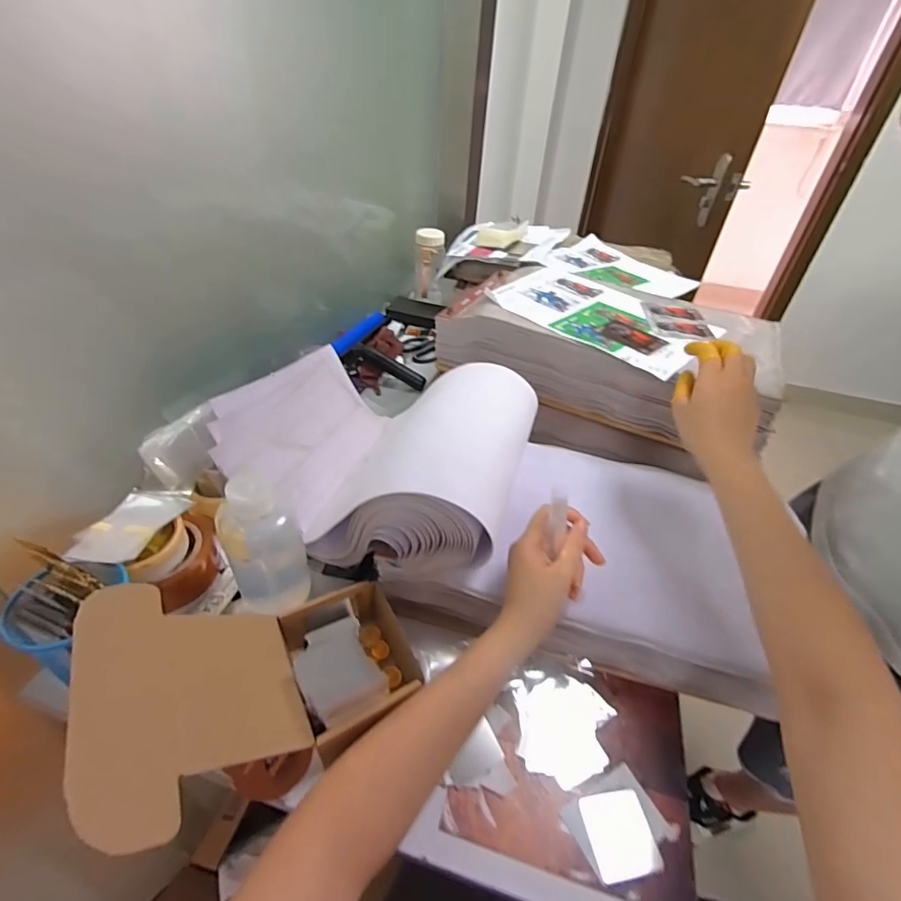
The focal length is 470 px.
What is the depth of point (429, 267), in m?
1.09
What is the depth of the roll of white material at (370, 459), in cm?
60.3
